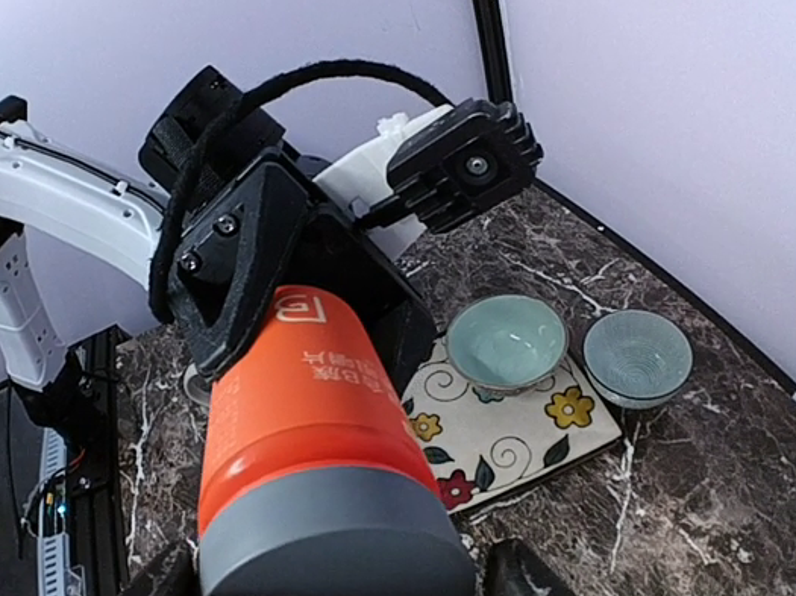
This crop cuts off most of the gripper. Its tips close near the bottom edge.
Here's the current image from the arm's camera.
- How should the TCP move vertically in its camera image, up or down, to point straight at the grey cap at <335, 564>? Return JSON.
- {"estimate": "up"}
